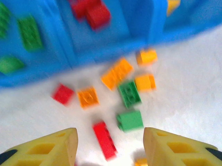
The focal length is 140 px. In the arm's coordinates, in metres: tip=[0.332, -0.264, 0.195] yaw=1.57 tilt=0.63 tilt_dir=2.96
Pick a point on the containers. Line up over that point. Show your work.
Containers: at (104, 55)
Spot straight below the gripper: (97, 115)
Offset right in the picture ≈ 0.008 m
Offset up in the picture ≈ 0.106 m
Picture right, in the arm's axes = (cos(yaw), sin(yaw)) = (cos(1.57), sin(1.57)) = (0.001, 1.000)
Picture up, in the arm's axes = (-sin(yaw), cos(yaw)) = (-1.000, 0.001)
Move = offset right · picture right + offset up · picture up = 0.008 · (0.001, 1.000) + 0.106 · (-1.000, 0.001) = (-0.106, 0.008) m
Target = tip + move = (0.332, -0.264) + (-0.106, 0.008) = (0.226, -0.256) m
Distance to move = √((-0.106)² + 0.008²) = 0.106 m
Lined up before moving (within 0.02 m)? 0.106 ≥ 0.02, so no
